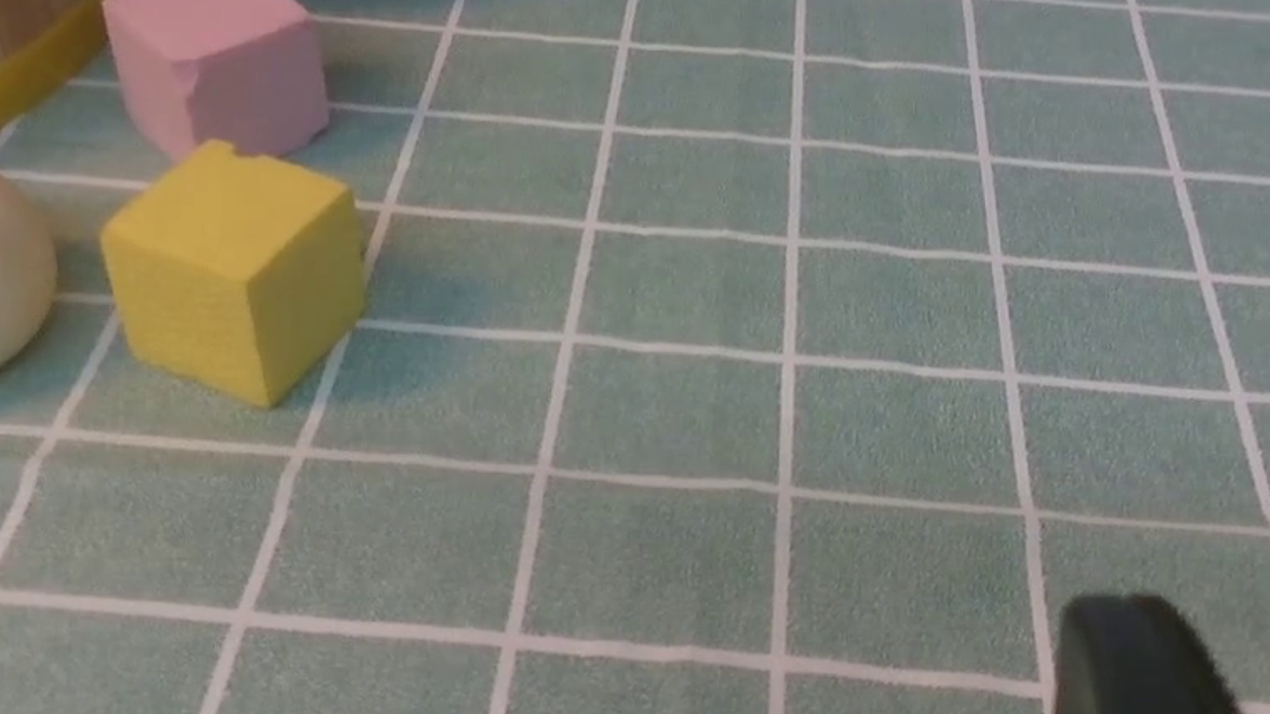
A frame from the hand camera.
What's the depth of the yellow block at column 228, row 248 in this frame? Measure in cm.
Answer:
29.2 centimeters
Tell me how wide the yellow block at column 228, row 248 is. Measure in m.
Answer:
0.053 meters
